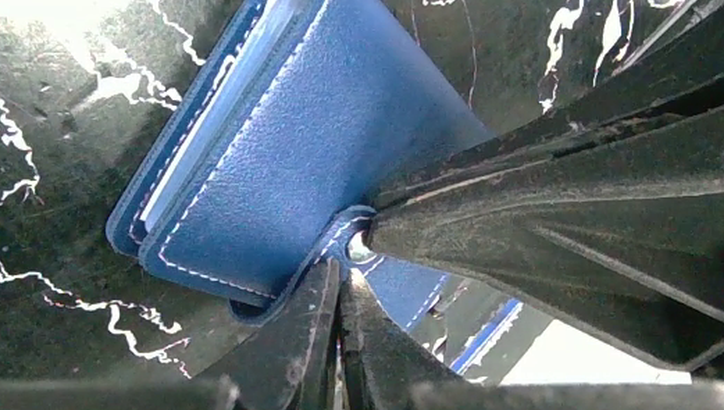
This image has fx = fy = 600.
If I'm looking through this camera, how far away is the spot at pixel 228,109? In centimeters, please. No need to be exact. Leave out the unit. 12
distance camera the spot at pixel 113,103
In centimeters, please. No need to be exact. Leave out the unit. 11
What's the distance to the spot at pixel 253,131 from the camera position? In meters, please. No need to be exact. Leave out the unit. 0.12
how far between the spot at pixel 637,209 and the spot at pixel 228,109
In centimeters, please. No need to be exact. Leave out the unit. 8
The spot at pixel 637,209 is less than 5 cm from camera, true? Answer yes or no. No
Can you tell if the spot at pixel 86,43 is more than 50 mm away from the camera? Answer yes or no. Yes
